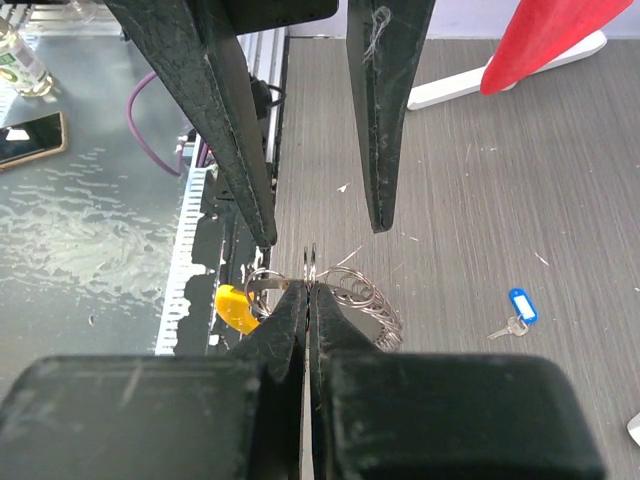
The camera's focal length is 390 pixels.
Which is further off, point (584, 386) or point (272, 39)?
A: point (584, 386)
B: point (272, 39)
B
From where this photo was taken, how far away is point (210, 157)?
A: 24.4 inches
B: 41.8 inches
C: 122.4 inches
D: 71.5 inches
A
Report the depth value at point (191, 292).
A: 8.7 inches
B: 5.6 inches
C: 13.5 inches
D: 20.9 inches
D
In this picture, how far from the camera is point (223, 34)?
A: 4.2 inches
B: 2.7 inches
A
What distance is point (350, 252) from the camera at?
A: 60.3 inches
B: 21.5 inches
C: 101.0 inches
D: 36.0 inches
B
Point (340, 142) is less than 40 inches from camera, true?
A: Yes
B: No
A
